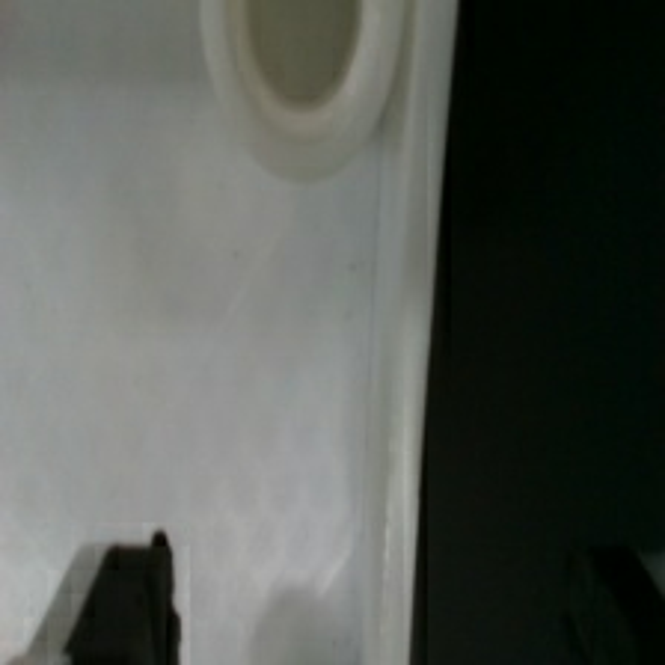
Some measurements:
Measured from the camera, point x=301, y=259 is 11.1 cm away.
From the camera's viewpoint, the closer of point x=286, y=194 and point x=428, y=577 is point x=286, y=194.
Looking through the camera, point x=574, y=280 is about 11.9 cm away.
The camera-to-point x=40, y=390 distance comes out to 11.1 cm.
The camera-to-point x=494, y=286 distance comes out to 11.7 cm.
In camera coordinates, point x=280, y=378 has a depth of 11.6 cm.
